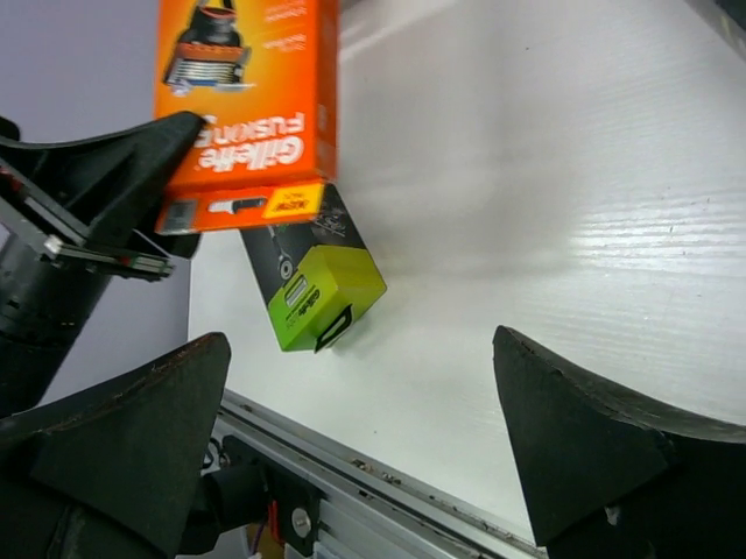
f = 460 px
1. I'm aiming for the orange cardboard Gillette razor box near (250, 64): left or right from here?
Left
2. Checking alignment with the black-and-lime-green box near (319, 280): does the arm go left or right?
Left
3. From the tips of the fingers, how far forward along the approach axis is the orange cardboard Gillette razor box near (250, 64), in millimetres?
160 mm
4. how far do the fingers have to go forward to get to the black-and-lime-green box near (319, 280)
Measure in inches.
6.2 in
